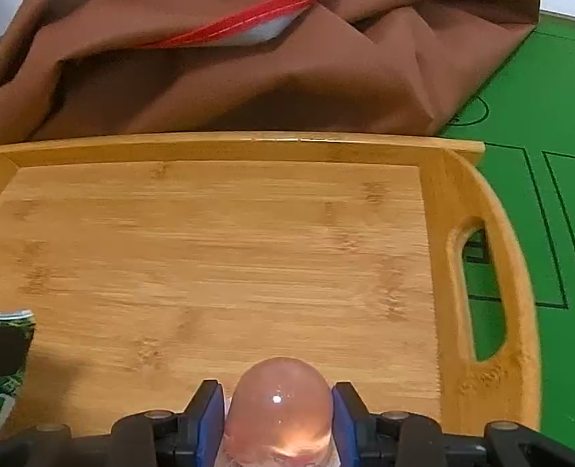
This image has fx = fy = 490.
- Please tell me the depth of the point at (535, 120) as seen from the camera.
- 382 mm
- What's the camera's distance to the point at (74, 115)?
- 333 mm
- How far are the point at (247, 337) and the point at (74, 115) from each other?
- 221 mm
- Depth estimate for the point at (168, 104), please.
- 325 mm
